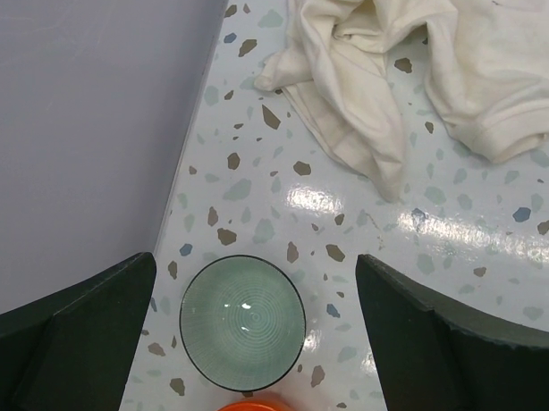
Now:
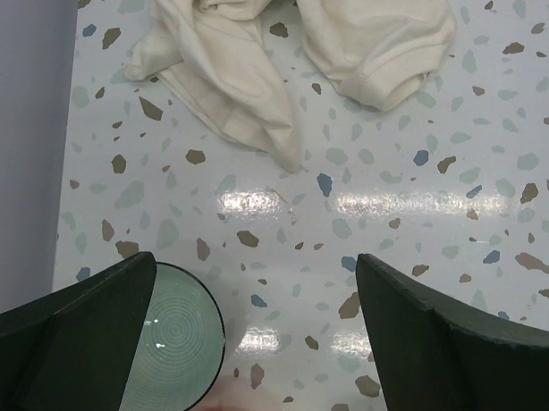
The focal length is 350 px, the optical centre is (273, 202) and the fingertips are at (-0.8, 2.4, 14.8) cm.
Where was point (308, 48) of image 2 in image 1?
[429, 88]
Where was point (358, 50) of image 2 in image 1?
[481, 99]
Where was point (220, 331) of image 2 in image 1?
[301, 328]
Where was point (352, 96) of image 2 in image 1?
[464, 141]
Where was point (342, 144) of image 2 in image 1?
[443, 185]
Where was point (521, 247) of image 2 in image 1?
out of view
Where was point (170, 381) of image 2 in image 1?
[245, 360]
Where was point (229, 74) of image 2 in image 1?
[353, 103]
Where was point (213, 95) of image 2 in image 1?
[330, 116]
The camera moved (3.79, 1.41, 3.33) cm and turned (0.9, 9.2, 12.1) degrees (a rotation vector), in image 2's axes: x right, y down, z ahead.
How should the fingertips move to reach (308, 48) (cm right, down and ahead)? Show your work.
In image 1: (429, 88)
Lens distortion: small
Without the rotation = (429, 88) rotated by (-0.9, -9.2, -12.1) degrees = (341, 77)
Disparity in x = 341 - 308 = 33 px
Pixels from centre = 341 - 273 = 68 px
Depth = (focal length × move right - pixels from centre × move ahead) / disparity = (350 × 3.79 - 68 × 3.33) / 33 = (1326.5 - 226.44) / 33 = 1100.06 / 33 = 33.3 cm
Right of the camera = (x - centre x) × depth / focal length = (308 - 273) × 33.3 / 350 = 3.3 cm
Down from the camera = (y - centre y) × depth / focal length = (48 - 202) × 33.3 / 350 = -14.7 cm
Offset = (right, down, depth) - fingertips = (3.3, -14.7, 33.3) - (-0.8, 2.4, 14.8) = (4.1, -17.1, 18.5) cm
Is that point where the fingertips would close? no
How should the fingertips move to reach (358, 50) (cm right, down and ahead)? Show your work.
In image 1: (481, 99)
Lens distortion: small
Without the rotation = (481, 99) rotated by (-0.9, -9.2, -12.1) degrees = (388, 80)
Disparity in x = 388 - 358 = 30 px
Pixels from centre = 388 - 273 = 115 px
Depth = (focal length × move right - pixels from centre × move ahead) / disparity = (350 × 3.79 - 115 × 3.33) / 30 = (1326.5 - 382.95) / 30 = 943.55 / 30 = 31.5 cm
Right of the camera = (x - centre x) × depth / focal length = (358 - 273) × 31.5 / 350 = 7.7 cm
Down from the camera = (y - centre y) × depth / focal length = (50 - 202) × 31.5 / 350 = -13.7 cm
Offset = (right, down, depth) - fingertips = (7.7, -13.7, 31.5) - (-0.8, 2.4, 14.8) = (8.5, -16.1, 16.7) cm
Is that point where the fingertips would close? no
